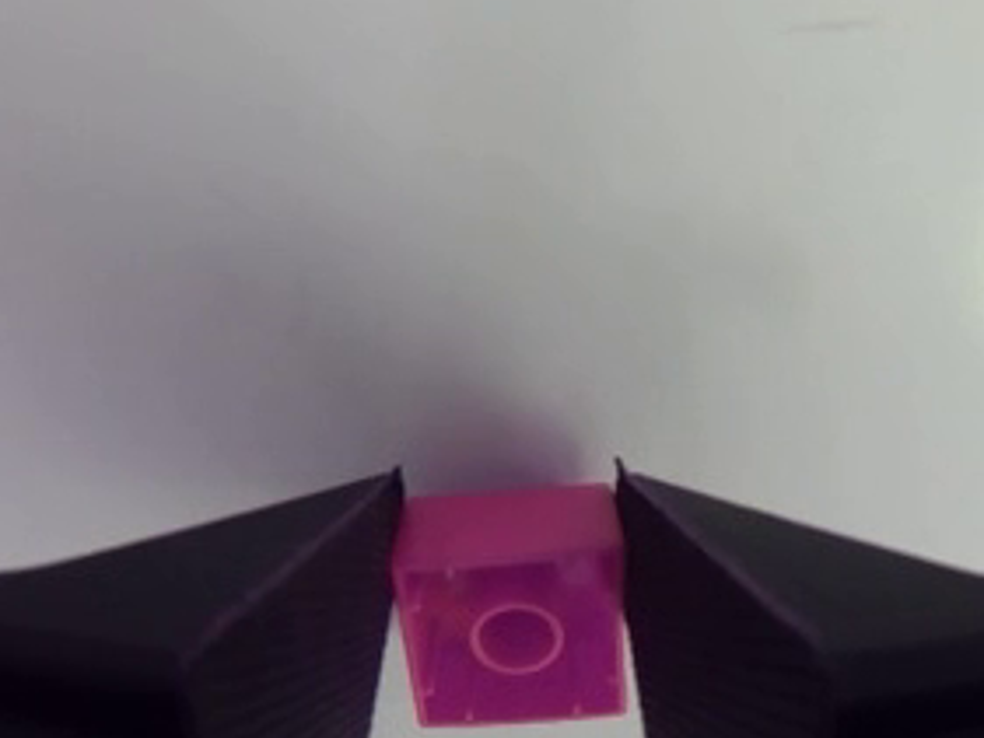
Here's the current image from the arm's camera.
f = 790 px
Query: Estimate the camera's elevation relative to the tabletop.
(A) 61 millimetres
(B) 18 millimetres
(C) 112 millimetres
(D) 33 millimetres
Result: (C)
